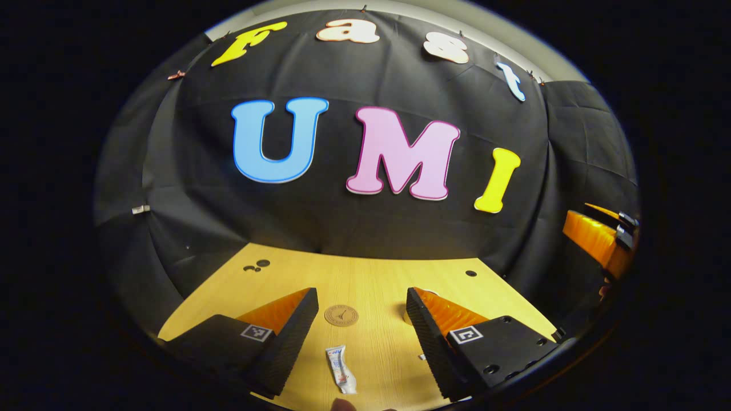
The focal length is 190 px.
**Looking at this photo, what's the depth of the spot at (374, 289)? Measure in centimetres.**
55.0

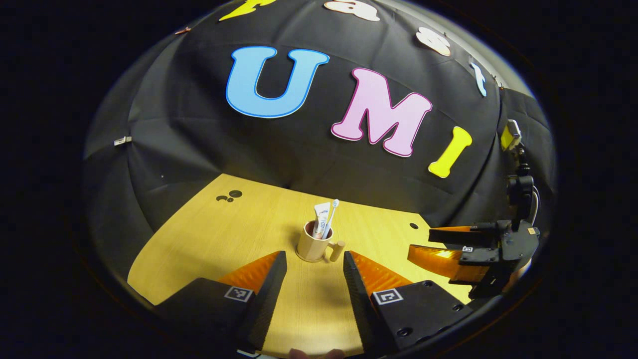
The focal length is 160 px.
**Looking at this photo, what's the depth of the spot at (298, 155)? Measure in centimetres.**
60.6

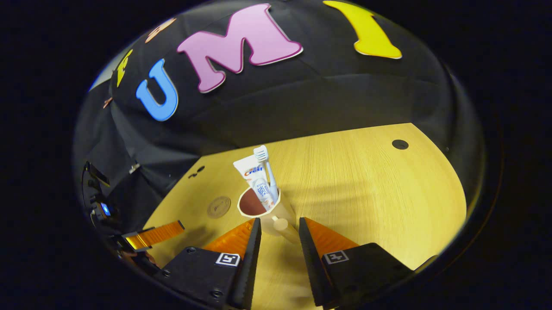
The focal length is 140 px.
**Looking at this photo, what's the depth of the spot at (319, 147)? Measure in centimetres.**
41.8

